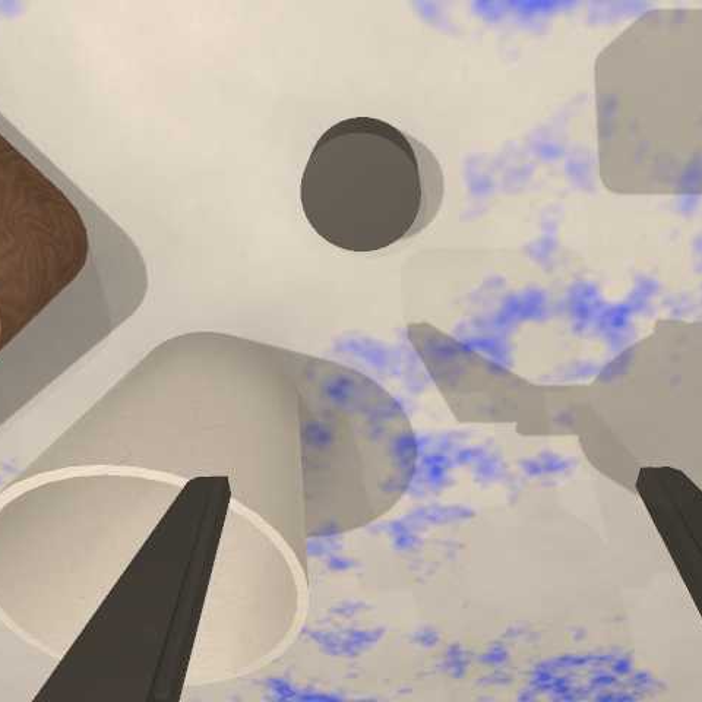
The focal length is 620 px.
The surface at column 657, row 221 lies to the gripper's right.
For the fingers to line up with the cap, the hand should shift 0.013 m to the left.
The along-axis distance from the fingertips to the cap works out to 0.085 m.
